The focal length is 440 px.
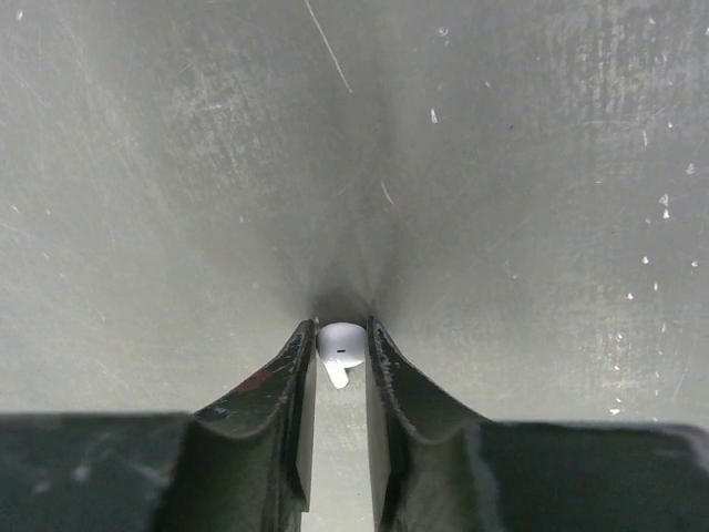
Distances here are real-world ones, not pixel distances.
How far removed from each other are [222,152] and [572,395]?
143 millimetres

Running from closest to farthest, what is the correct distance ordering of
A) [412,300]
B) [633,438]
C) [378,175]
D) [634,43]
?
1. [633,438]
2. [634,43]
3. [378,175]
4. [412,300]

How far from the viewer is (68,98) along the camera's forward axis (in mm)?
121

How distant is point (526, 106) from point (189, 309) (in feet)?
0.421

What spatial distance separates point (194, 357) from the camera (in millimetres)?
174

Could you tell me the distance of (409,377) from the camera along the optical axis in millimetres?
95

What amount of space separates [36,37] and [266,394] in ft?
0.365

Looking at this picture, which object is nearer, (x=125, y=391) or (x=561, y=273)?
(x=561, y=273)

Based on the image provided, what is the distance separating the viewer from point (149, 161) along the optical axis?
12.8 cm

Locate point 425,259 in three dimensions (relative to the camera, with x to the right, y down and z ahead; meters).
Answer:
(0.022, -0.003, 0.132)

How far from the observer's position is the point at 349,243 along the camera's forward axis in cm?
13.3

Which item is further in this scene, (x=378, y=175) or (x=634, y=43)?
(x=378, y=175)

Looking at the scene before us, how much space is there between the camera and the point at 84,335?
17.7cm

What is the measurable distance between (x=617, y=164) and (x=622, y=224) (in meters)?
0.018

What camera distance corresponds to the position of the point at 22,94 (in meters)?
0.122

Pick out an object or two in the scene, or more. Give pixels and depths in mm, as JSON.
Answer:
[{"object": "white earbud", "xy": [340, 345], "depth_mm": 149}, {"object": "bench", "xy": [500, 167], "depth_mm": 113}]

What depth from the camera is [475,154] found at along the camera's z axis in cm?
11.2

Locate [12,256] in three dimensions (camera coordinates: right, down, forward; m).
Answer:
(-0.126, -0.005, 0.159)
